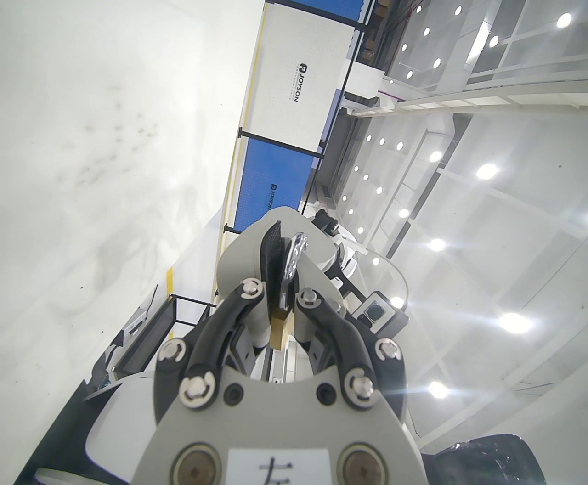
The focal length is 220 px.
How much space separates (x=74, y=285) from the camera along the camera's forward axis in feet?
0.616

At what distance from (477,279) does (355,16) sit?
7.190m

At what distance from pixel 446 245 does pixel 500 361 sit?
3567 mm

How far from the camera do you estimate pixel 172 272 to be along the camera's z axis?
2263 mm

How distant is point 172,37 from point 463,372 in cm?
896.7

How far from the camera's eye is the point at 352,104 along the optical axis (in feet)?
31.057

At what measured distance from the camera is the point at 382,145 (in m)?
9.488

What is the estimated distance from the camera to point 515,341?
207.34 inches

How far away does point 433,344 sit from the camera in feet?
22.633

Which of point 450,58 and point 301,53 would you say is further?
point 450,58

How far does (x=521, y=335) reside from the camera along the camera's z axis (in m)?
5.162

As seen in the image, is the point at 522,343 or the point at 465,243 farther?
the point at 465,243

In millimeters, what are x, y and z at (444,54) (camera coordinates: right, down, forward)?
(5398, -6416, 6839)

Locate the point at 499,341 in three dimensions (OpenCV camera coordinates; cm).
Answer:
(582.4, 269.5, 557.1)

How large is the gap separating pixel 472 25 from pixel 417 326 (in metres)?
9.772

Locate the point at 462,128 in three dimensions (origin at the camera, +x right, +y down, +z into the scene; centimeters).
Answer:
(586.9, -381.9, 692.9)

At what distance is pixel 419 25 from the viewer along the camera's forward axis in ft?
25.281

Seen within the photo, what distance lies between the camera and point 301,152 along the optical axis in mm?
3168

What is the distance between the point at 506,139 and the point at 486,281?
407.9 cm

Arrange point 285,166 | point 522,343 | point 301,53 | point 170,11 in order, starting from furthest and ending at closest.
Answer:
point 522,343 → point 285,166 → point 301,53 → point 170,11

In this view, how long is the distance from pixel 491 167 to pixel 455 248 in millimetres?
2581

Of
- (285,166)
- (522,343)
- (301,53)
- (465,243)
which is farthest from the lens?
(465,243)

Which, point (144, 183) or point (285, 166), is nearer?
point (144, 183)
